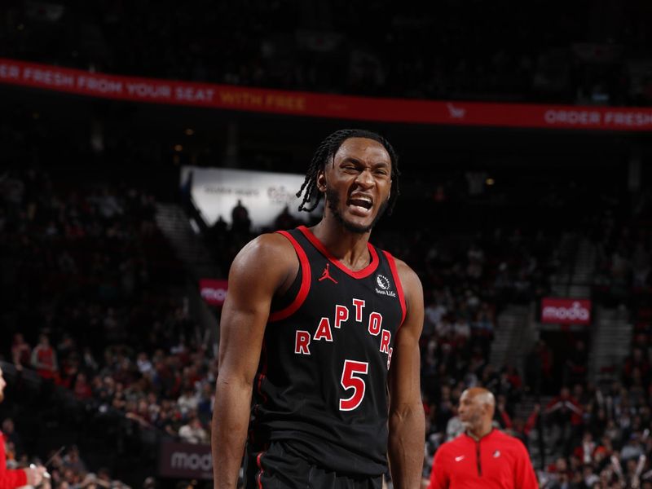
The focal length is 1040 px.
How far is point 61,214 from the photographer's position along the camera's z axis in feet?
74.9

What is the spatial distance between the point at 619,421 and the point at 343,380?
1474cm

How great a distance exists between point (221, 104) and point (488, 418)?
19602 mm

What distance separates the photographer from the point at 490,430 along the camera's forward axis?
24.0 ft

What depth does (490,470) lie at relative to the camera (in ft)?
23.2

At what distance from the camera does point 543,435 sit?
703 inches

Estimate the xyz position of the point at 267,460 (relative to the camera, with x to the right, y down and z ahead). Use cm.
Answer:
(-19, 71, 340)

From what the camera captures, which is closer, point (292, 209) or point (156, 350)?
point (156, 350)

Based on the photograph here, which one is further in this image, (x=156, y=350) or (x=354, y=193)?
(x=156, y=350)

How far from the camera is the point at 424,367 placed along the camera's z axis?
19109 mm

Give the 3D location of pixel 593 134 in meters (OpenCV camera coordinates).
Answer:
(6.93, -2.86, 26.92)

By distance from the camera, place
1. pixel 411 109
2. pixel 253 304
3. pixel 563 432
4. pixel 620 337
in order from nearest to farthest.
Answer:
1. pixel 253 304
2. pixel 563 432
3. pixel 620 337
4. pixel 411 109

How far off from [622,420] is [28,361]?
32.4 ft

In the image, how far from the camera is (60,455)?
14.8 meters

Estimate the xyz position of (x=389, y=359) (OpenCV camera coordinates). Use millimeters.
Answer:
(220, 398, 3615)

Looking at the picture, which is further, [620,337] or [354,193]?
[620,337]

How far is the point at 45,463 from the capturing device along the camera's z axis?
14.1m

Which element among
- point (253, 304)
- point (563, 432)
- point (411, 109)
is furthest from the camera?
point (411, 109)

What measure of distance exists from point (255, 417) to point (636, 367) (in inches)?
664

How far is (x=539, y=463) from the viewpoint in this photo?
17.2 m

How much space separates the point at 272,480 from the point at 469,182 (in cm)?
2586

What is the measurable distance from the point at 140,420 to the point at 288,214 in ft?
37.6

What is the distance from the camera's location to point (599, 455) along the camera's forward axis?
15.5m
